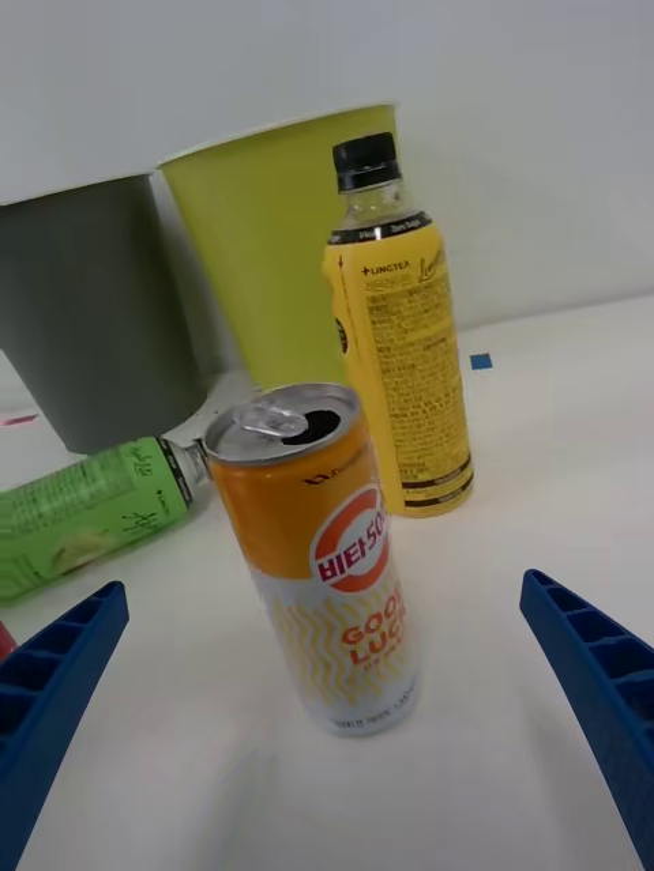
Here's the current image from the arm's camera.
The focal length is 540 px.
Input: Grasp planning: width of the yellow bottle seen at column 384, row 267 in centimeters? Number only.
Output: 5.9
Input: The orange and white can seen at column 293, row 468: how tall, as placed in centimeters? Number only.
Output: 13.5
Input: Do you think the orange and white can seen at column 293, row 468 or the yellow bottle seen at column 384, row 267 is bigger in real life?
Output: yellow bottle
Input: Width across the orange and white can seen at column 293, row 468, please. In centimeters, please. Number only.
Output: 4.7
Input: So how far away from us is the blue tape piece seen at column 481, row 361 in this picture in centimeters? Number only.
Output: 51.0
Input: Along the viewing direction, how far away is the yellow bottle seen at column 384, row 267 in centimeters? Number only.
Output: 25.3
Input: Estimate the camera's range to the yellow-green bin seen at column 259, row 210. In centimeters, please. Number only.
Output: 38.8
